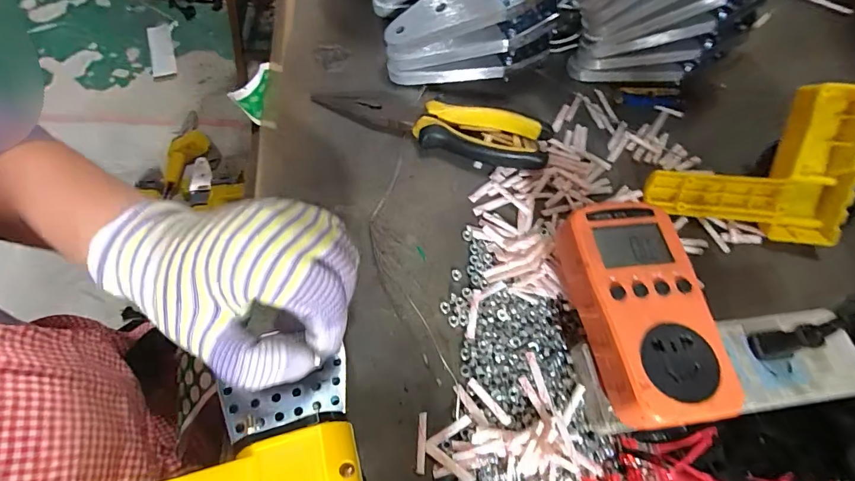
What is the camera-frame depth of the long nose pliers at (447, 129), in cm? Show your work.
Opposite edges: (310, 98), (550, 138)
Real span across the line of sight: about 19.5 cm
Span in the image = sqrt((550 - 310)^2 + (138 - 98)^2) = 243 px
Focal length: about 410 px
Distance from the camera = focal length * real span / span in the image = 410 * 19.5 / 243 = 32.9 cm
